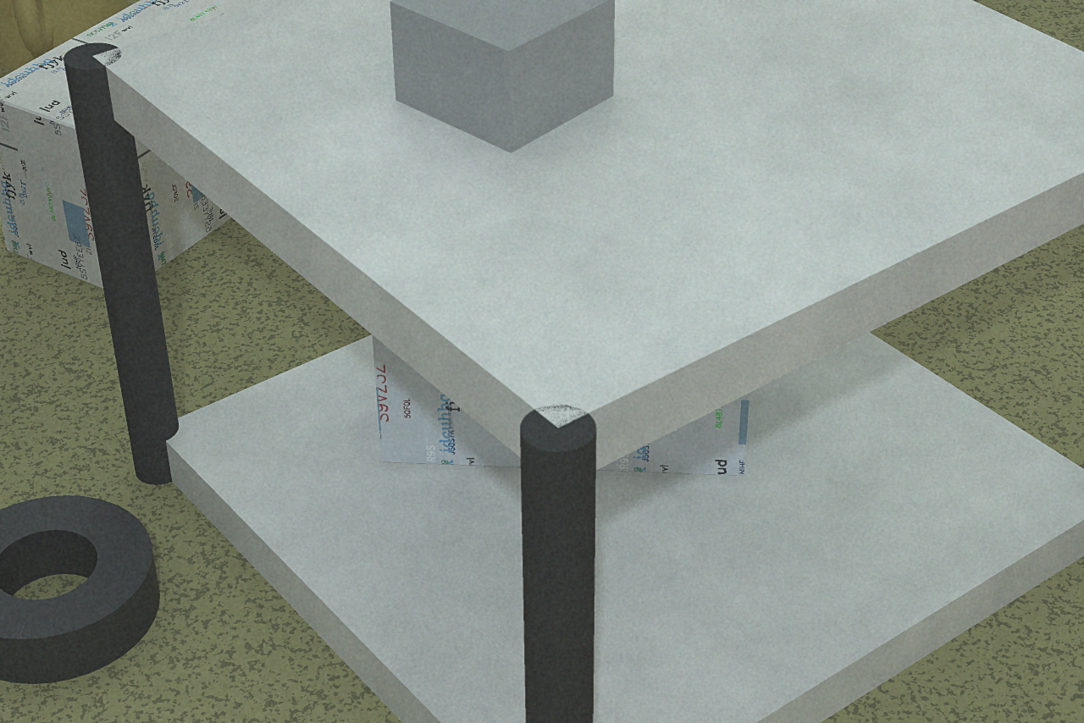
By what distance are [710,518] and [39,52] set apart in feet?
1.39

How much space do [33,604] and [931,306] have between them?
0.36 metres

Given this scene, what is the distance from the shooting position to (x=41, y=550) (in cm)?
61.8

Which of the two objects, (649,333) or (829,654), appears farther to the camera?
(829,654)

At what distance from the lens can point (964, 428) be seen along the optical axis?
2.143ft

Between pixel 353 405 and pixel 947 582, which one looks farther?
pixel 353 405

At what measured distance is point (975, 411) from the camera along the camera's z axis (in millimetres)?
661

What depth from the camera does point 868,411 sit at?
0.66m

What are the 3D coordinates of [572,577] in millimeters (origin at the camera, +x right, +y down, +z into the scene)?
(7, 50, 444)

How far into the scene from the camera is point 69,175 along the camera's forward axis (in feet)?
2.39

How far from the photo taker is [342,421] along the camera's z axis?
2.163ft

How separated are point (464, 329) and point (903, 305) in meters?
0.12

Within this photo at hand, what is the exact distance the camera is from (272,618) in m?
0.61

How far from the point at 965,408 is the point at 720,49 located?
16.9cm

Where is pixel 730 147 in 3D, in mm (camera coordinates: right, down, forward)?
(51, -58, 526)

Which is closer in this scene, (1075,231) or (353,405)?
(353,405)

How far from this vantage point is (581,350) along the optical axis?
0.45 m
